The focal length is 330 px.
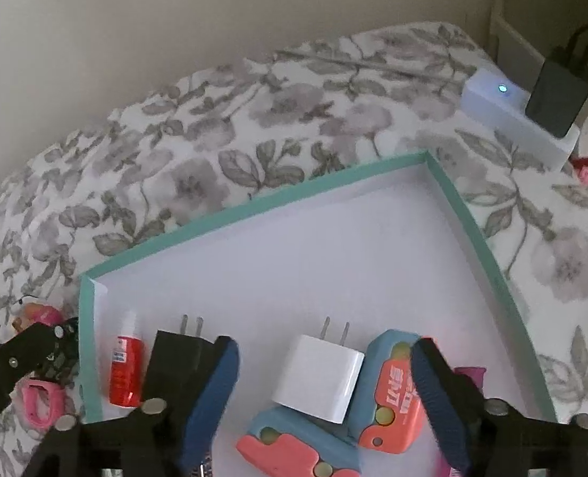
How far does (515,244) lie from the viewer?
0.195 meters

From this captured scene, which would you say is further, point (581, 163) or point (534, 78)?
point (534, 78)

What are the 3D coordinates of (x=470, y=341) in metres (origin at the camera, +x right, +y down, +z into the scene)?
(0.108, 0.063, 0.173)

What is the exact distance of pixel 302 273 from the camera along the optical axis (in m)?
0.219

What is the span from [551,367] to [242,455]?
201mm

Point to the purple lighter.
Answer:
[451,474]

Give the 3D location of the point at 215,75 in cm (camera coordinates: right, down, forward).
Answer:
(-10.1, -20.3, 36.4)

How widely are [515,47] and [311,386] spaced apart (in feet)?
1.577

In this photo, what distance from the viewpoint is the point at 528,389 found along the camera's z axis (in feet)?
0.472

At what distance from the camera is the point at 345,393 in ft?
0.509

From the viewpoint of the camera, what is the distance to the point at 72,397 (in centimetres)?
21.5

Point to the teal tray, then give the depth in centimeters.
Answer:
[262, 208], 22.6 centimeters

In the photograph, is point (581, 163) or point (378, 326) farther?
point (581, 163)

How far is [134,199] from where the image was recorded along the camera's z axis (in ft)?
0.936

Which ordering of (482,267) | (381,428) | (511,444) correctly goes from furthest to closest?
(482,267) → (381,428) → (511,444)

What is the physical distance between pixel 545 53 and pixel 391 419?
439 mm

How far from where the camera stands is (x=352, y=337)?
19.2cm

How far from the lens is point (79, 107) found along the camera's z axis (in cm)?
40.3

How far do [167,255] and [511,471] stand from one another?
0.803 ft
